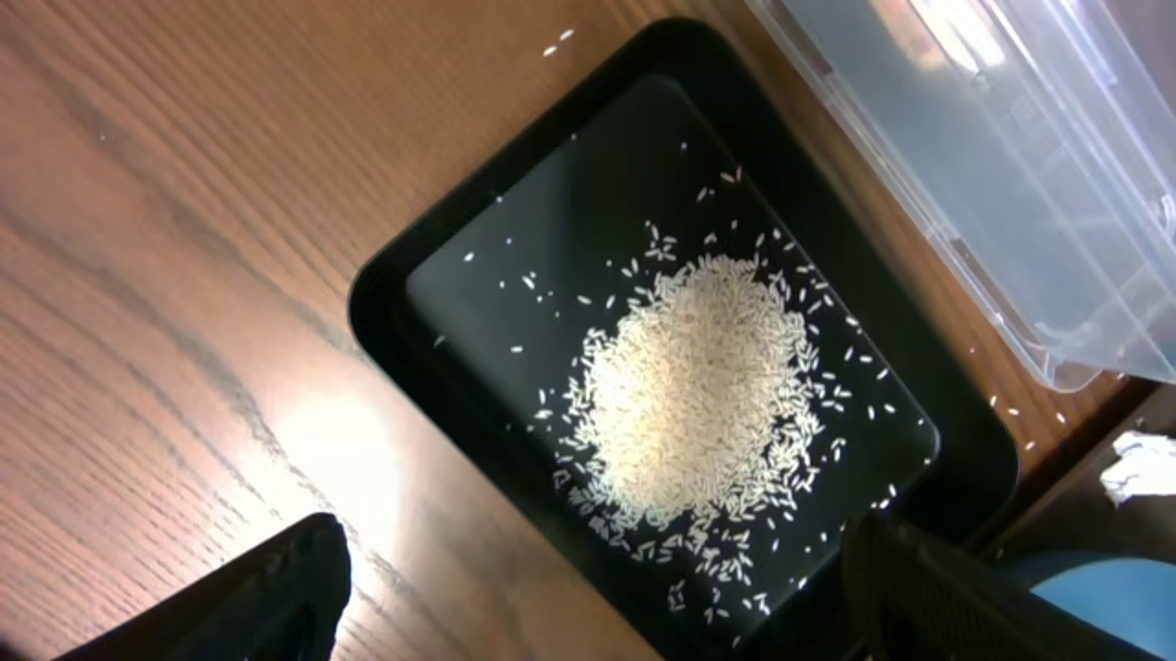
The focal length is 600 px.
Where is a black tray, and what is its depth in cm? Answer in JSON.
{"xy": [667, 118], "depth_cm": 27.3}
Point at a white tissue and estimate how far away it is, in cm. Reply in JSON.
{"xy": [1142, 476], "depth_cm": 32.8}
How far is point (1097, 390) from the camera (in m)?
0.332
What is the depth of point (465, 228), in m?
0.264
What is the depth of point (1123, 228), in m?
0.232
